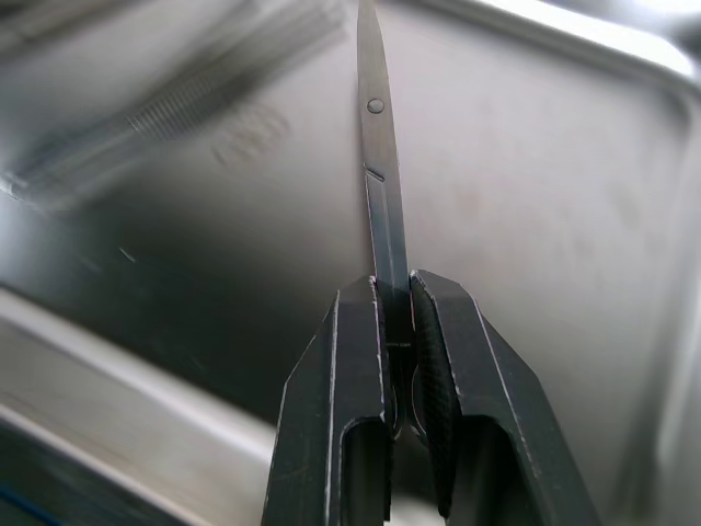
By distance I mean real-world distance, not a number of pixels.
[INFO] distance from the point at (457, 256) to the point at (125, 259): 8 cm
[INFO] the point at (457, 256) range from camera: 10 cm
[INFO] the point at (147, 409) camera distance: 9 cm
[INFO] the point at (125, 259) z distance from camera: 11 cm
[INFO] Euclidean distance the point at (236, 413) to the point at (84, 456): 3 cm
